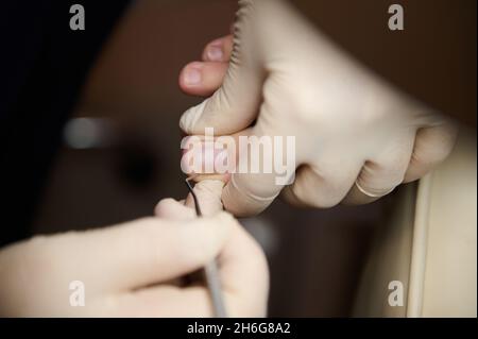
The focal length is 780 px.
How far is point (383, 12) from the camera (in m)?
0.56
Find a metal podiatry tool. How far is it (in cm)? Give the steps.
Position in the image: (210, 269)
Opposite edges: (188, 178), (221, 317)
Size in pixels = √((221 − 188)² + (317 − 178)²) = 143 px
Real size ≈ 9.0 cm
Depth = focal length × real size ÷ size in pixels = 780 × 9.0 ÷ 143 = 49.1 cm
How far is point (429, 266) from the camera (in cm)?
62.7
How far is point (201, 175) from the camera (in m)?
0.60
